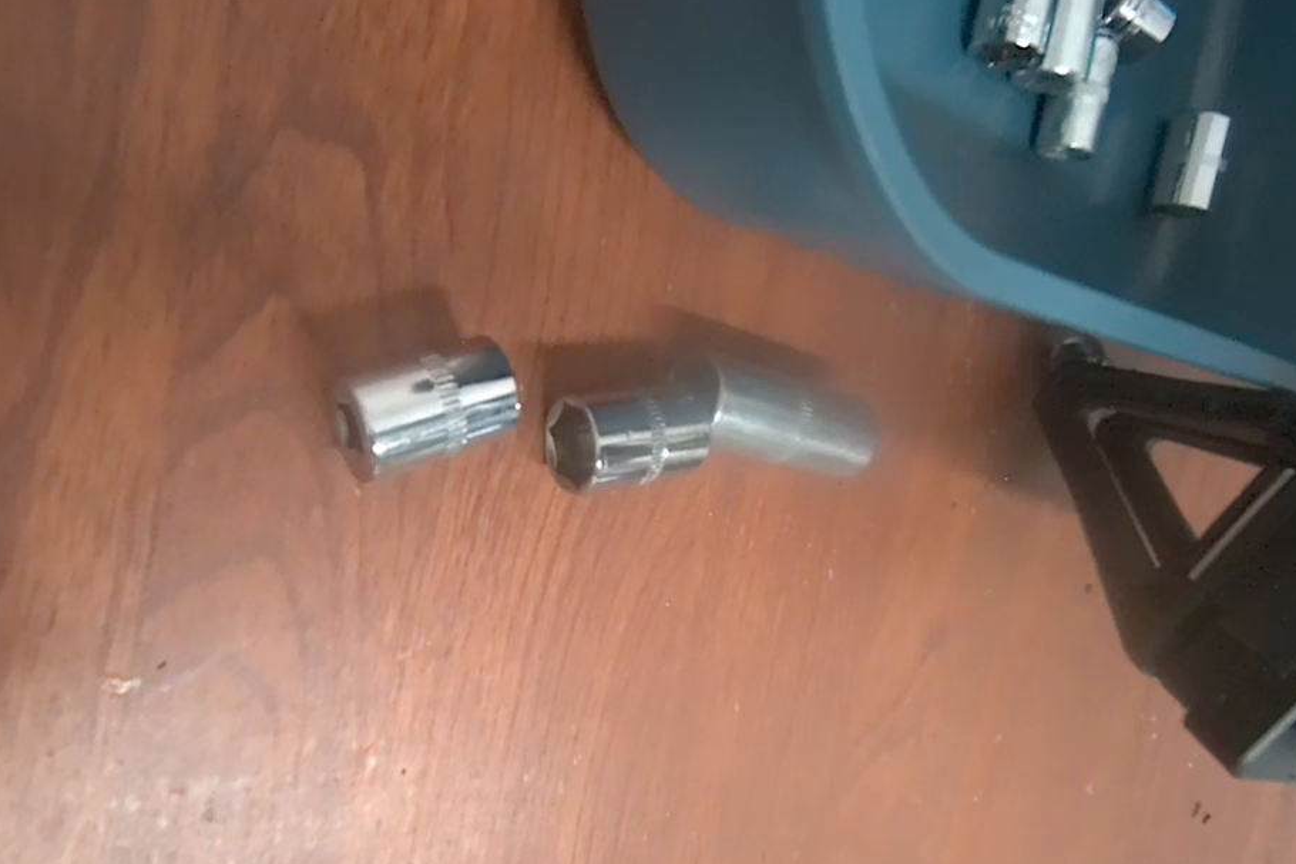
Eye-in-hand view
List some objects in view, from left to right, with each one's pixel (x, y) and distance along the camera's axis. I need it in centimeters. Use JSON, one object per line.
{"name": "silver metal socket", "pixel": [433, 406], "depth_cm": 14.1}
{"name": "silver metal socket", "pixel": [708, 404], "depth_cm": 17.5}
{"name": "silver metal socket", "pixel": [1068, 123], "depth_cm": 23.7}
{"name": "silver metal socket", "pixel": [1192, 157], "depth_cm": 27.1}

